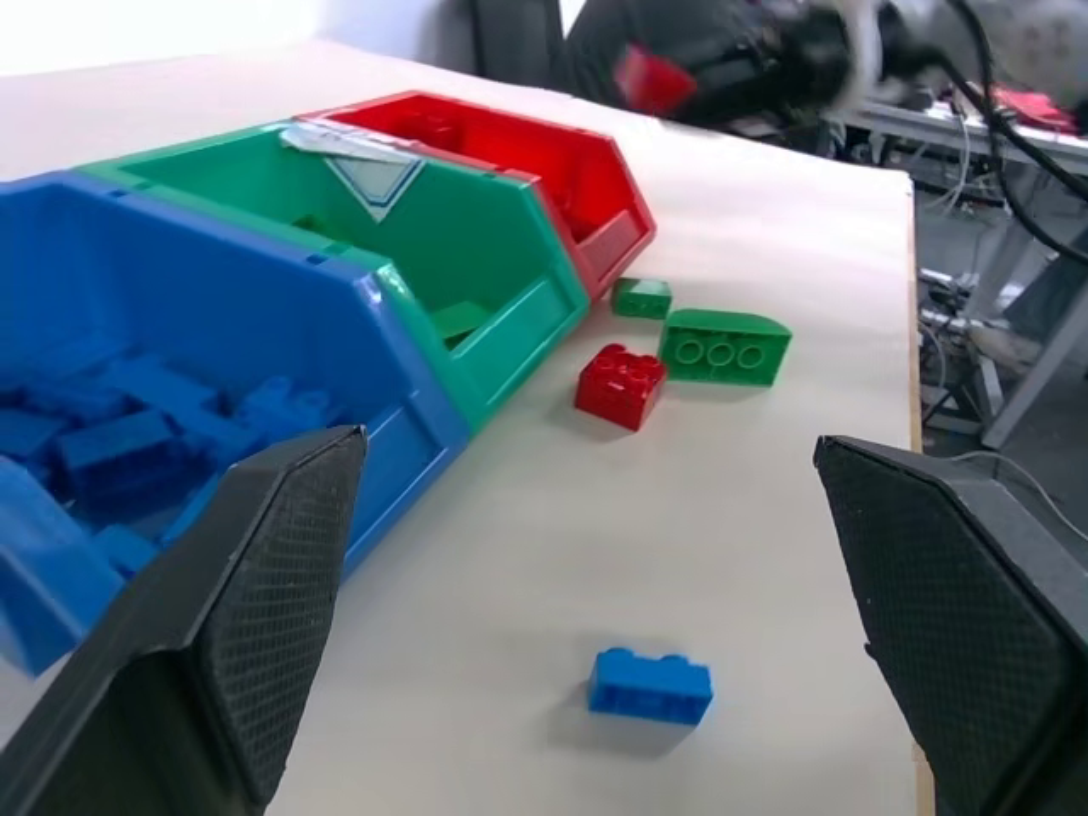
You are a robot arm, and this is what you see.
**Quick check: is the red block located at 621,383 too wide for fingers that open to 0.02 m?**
Yes

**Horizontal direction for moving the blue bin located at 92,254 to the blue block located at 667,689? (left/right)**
Right

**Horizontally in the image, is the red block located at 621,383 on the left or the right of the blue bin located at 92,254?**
Right

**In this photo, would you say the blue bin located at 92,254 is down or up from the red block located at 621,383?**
Up

